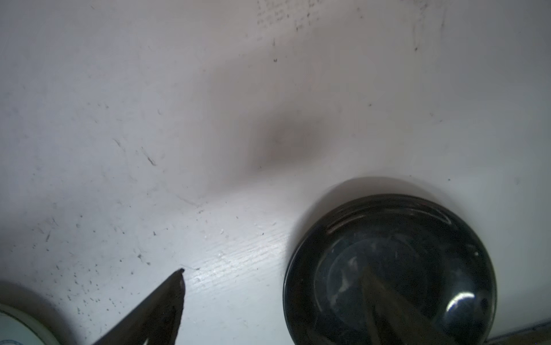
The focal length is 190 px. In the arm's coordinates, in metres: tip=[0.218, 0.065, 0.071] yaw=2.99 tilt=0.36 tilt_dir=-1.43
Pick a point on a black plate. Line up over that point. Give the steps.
Black plate: at (395, 233)
Spot straight below the gripper: (283, 227)
Gap right in the picture ≈ 0.084 m
Gap up in the picture ≈ 0.001 m
Picture right, in the arm's axes = (cos(yaw), sin(yaw)) = (cos(2.99), sin(2.99)) = (-0.989, 0.151)
Picture up, in the arm's axes = (-sin(yaw), cos(yaw)) = (-0.151, -0.989)
Move = gap right * picture right + gap up * picture up = 0.084 * (-0.989, 0.151) + 0.001 * (-0.151, -0.989) = (-0.083, 0.012) m
Goal = tip + move = (0.218, 0.065) + (-0.083, 0.012) = (0.135, 0.077) m
Distance to move = sqrt((-0.083)^2 + 0.012^2) = 0.084 m
Already lined up (within 0.02 m)? 0.084 >= 0.02, so no
